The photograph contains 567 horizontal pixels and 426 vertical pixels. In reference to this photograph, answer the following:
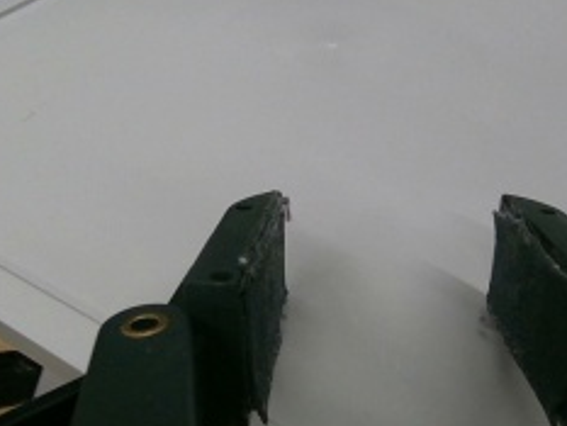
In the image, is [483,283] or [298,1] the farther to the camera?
[298,1]

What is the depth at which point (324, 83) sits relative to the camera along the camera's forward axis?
0.171 m

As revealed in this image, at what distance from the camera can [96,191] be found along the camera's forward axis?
143mm

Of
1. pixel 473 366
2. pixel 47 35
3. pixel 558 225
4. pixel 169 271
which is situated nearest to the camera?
pixel 558 225

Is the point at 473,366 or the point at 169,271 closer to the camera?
the point at 473,366

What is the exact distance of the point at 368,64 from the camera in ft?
0.583

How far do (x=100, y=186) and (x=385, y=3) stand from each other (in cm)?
13.1

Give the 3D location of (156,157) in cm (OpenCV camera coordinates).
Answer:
(-3.4, -1.5, 15.1)

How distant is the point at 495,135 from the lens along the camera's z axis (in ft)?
0.491

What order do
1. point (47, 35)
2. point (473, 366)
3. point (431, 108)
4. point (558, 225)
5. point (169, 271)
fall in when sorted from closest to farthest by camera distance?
point (558, 225) < point (473, 366) < point (169, 271) < point (431, 108) < point (47, 35)

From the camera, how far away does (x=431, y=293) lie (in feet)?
0.377

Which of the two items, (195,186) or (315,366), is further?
(195,186)

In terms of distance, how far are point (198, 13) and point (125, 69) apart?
0.042 m

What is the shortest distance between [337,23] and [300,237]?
0.104m

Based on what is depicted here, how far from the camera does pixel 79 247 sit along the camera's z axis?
0.428 ft

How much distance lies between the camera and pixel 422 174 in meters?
0.140

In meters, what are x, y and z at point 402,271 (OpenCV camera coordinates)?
(0.028, 0.013, 0.120)

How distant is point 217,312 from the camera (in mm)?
72

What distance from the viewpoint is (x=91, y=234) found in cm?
13.3

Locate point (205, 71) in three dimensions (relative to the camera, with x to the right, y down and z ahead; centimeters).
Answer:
(-2.5, -4.6, 17.8)

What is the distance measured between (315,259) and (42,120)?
95mm

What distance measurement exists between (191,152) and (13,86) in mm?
67
